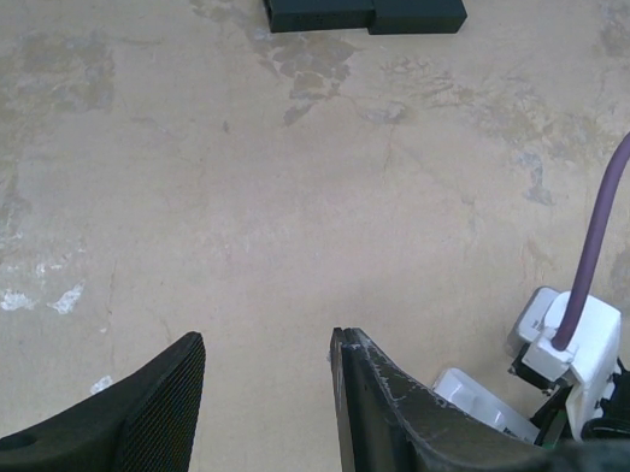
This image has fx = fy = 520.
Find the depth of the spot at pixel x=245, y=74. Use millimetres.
475 millimetres
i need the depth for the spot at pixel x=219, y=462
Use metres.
0.357 metres
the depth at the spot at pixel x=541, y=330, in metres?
0.271 metres
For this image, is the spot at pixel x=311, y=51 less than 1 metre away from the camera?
yes
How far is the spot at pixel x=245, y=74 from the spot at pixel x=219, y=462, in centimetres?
32.9 centimetres
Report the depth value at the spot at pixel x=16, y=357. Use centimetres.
35.2 centimetres
